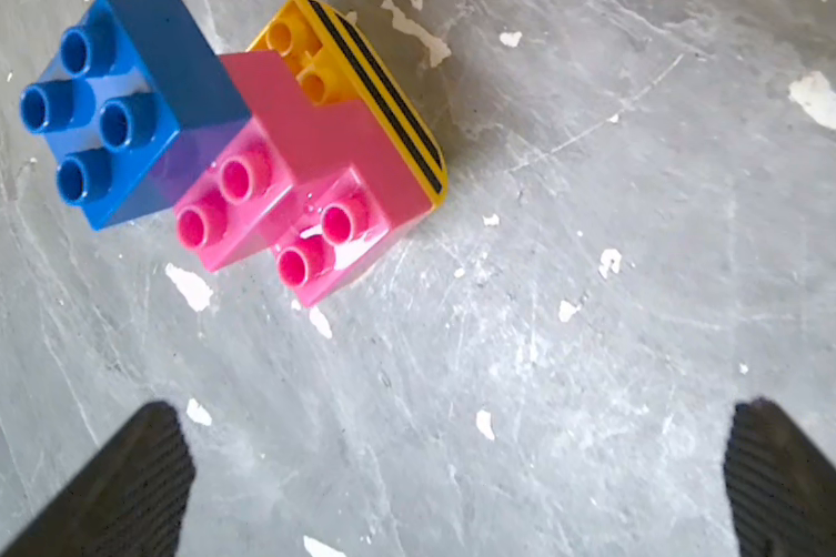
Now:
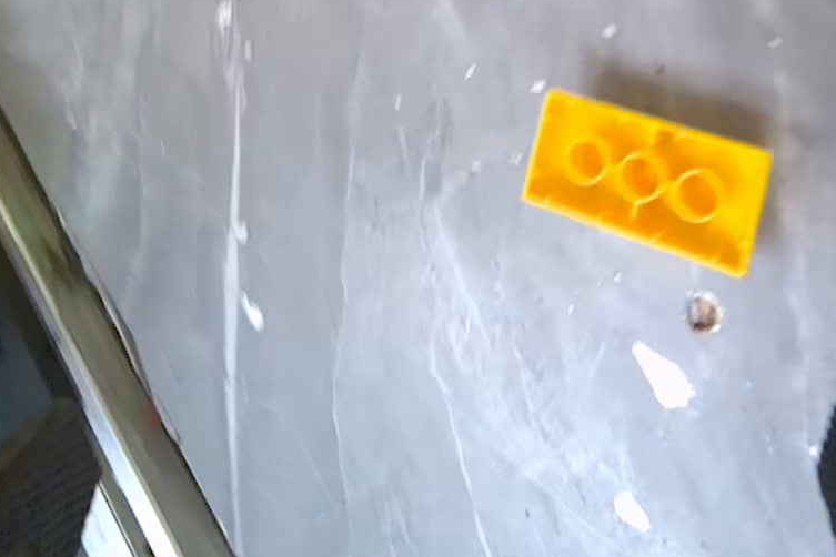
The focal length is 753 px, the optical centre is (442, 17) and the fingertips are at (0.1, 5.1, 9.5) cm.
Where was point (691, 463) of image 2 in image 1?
[223, 352]
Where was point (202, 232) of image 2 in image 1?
out of view
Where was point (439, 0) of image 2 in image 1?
out of view
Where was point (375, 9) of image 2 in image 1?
out of view
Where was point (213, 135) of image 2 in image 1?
out of view
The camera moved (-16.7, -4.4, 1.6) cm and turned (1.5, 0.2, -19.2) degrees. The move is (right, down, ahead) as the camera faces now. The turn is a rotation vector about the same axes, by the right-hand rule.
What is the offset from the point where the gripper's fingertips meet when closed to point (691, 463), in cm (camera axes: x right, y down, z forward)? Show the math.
Same point in image 1: (223, 352)
Lens distortion: small
Corrected for the turn = (223, 352) rotated by (-1.5, -0.2, 19.2) degrees = (115, 283)
Disparity in x = 115 - 691 = -576 px
Pixels from centre = 115 - 442 = -327 px
Depth = (focal length * move right - pixels from centre * move ahead) / disparity = (753 * (-16.7) - (-327) * 1.6) / (-576) = (-12575.1 - (-523.2)) / (-576) = -12051.9 / (-576) = 20.9 cm
Right of the camera ≈ 6.9 cm
Down from the camera ≈ 11.5 cm
Offset = (right, down, depth) - fingertips = (6.9, 11.5, 20.9) - (0.1, 5.1, 9.5) = (6.8, 6.4, 11.4) cm
Between the fingers? no
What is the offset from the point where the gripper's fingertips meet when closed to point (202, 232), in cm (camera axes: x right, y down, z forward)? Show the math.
Same point in image 1: out of view, so can't triangulate
Depth by eye ≈ 29.5 cm
Right of the camera ≈ -9.4 cm
Down from the camera ≈ 7.9 cm
Offset = (right, down, depth) - fingertips = (-9.4, 7.9, 29.5) - (0.1, 5.1, 9.5) = (-9.5, 2.8, 20.0) cm
Between the fingers? no
